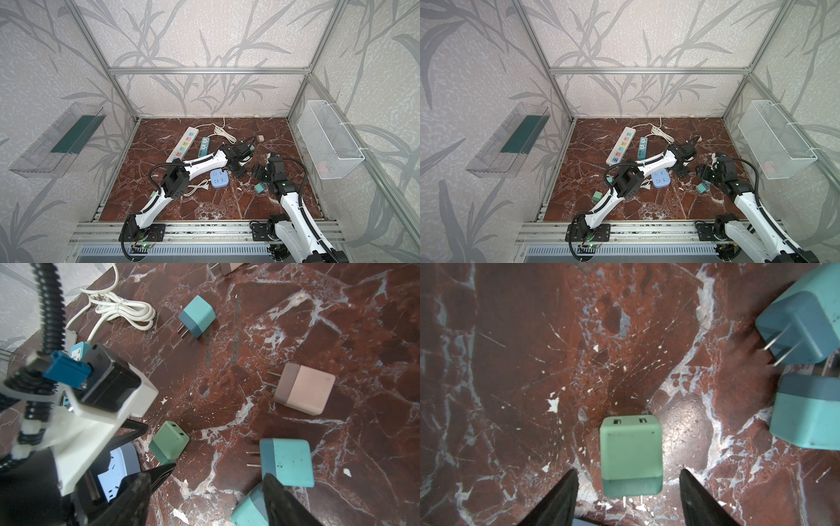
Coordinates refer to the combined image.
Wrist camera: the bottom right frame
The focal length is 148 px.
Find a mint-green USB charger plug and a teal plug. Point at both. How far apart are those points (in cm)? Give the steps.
Mint-green USB charger plug: at (631, 452), depth: about 9.6 cm
Teal plug: at (804, 324), depth: about 8.6 cm
Offset across the image: about 12.5 cm
Depth offset = 9.6 - 8.6 = 1.0 cm
Straight-line distance = sqrt(offset across the image^2 + depth offset^2) = sqrt(12.5^2 + 1.0^2) = 12.5 cm
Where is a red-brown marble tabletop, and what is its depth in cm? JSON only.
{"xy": [534, 354], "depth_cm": 10.7}
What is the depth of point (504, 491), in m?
0.12
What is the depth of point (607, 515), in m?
0.13
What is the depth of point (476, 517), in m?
0.12
